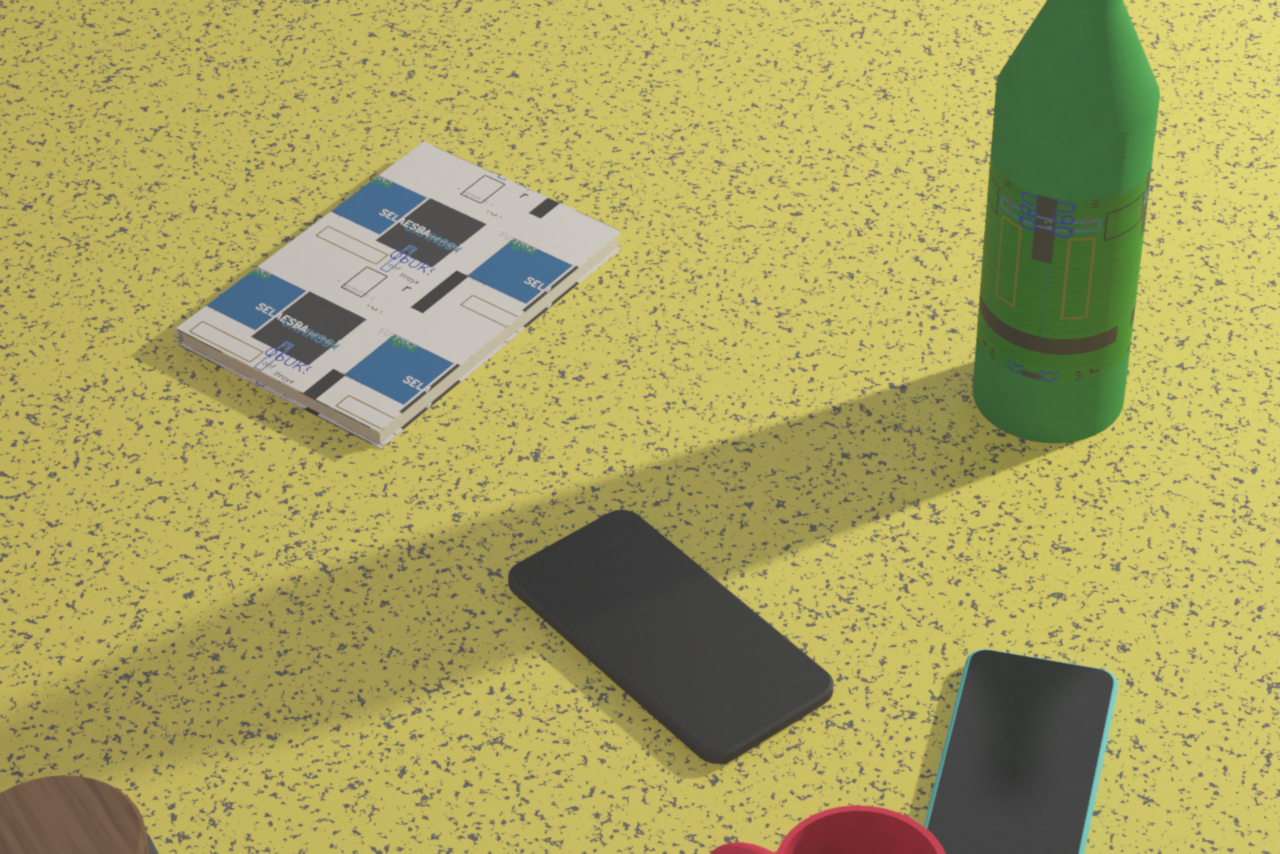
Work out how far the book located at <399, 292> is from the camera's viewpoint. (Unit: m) Approx. 1.71 metres.
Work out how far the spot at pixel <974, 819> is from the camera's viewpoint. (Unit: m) Approx. 1.44 metres.
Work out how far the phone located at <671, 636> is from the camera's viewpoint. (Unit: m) Approx. 1.52 metres.
